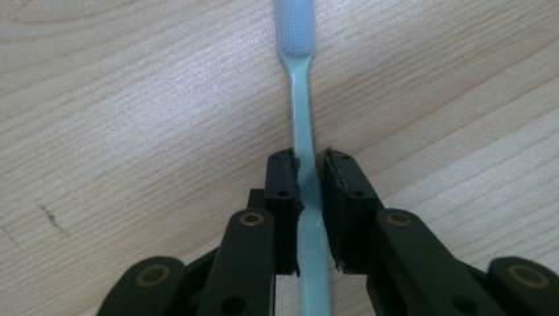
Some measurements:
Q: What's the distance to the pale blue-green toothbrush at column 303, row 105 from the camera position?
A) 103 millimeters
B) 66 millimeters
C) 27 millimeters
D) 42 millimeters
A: A
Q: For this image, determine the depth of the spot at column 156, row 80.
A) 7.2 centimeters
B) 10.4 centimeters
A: B
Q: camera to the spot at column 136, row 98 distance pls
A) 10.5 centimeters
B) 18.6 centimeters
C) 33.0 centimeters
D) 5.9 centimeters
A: A
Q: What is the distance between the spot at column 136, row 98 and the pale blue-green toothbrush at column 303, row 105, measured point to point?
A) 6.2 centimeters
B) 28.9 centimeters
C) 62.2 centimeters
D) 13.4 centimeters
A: A
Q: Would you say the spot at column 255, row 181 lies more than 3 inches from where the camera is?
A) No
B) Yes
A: B
